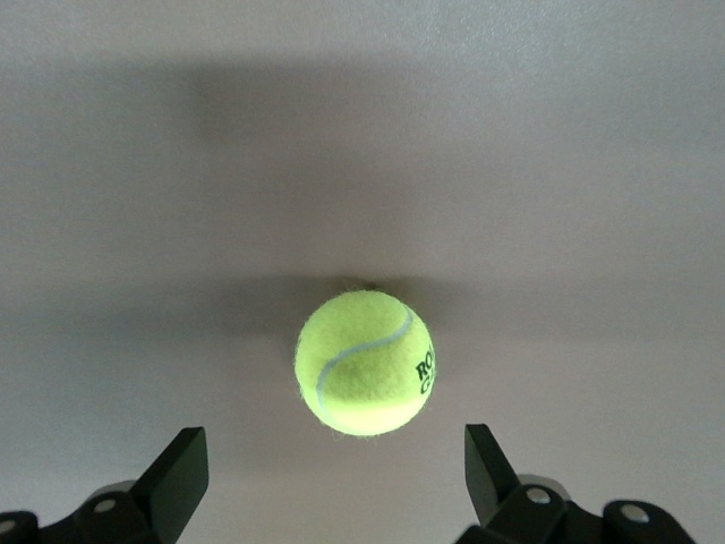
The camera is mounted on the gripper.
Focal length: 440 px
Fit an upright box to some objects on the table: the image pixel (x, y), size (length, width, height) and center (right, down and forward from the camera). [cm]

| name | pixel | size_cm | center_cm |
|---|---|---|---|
| yellow tennis ball | [365, 360] | [6.1, 5.1, 5.8] | [0.1, 3.6, 20.9] |

